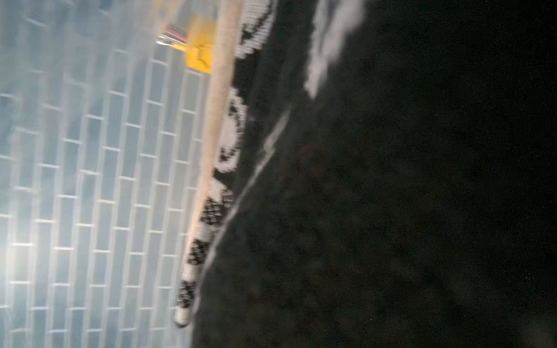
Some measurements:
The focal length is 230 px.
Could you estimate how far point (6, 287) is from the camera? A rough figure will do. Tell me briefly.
Point (6, 287) lies at roughly 523 mm from the camera.
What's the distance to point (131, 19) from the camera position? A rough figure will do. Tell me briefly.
The camera's distance to point (131, 19) comes out to 564 mm.
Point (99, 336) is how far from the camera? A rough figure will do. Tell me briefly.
Looking through the camera, point (99, 336) is about 602 mm away.
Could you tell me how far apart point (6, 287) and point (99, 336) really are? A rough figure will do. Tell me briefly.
The straight-line distance between point (6, 287) and point (99, 336) is 249 mm.
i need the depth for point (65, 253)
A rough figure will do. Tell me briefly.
From the lens, point (65, 253) is about 559 mm away.
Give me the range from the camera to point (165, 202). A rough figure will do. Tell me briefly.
The z-distance from the camera to point (165, 202) is 633 mm.
